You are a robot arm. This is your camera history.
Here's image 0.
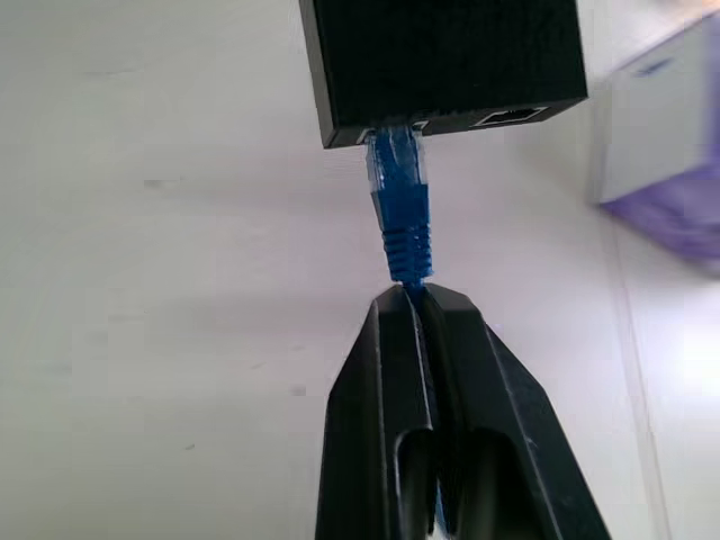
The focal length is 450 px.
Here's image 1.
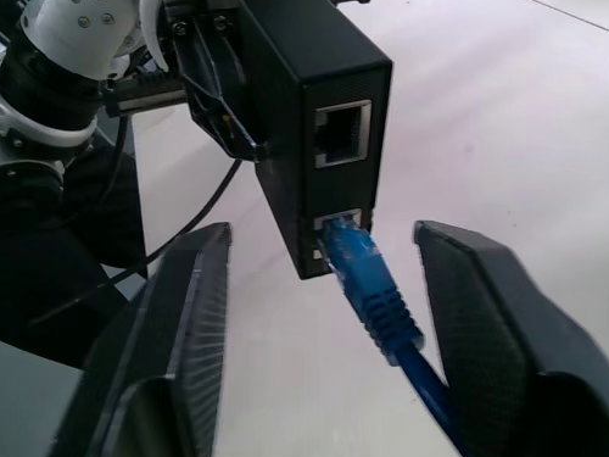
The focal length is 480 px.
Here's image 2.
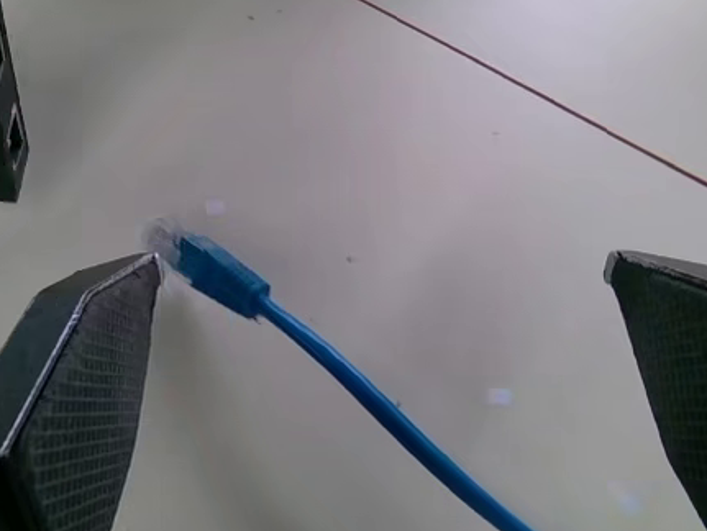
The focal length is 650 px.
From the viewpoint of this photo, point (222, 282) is 0.144 m away.
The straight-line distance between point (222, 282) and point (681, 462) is 0.094 m.
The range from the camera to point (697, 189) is 0.217 m.
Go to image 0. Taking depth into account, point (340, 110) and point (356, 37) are 0.012 m apart.
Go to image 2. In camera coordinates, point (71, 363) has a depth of 0.066 m.
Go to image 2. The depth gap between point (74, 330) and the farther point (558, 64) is 0.169 m.
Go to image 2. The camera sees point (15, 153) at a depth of 0.154 m.
